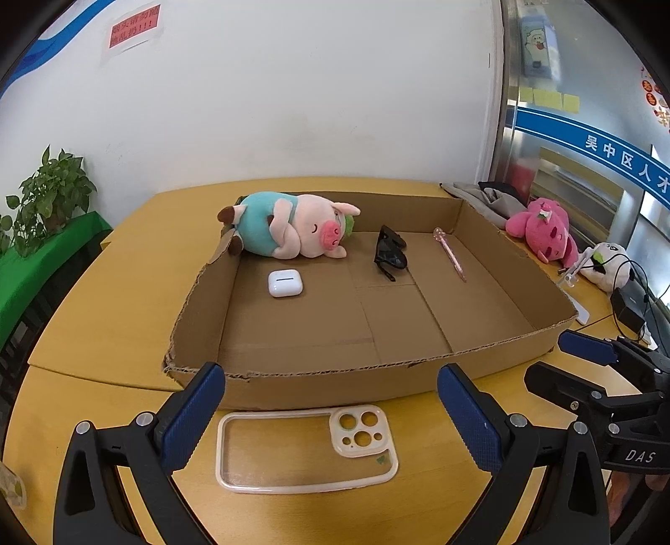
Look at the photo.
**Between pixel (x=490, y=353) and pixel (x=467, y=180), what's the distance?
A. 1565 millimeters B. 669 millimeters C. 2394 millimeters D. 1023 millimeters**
D.

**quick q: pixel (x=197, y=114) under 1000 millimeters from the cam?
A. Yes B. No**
A.

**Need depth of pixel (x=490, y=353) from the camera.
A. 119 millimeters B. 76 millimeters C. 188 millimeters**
C.

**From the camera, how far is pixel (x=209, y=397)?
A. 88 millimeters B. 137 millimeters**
A.

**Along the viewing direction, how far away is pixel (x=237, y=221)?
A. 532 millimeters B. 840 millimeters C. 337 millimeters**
C.

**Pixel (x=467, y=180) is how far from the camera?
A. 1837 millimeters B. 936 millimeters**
B.

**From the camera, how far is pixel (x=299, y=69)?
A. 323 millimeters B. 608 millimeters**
B.

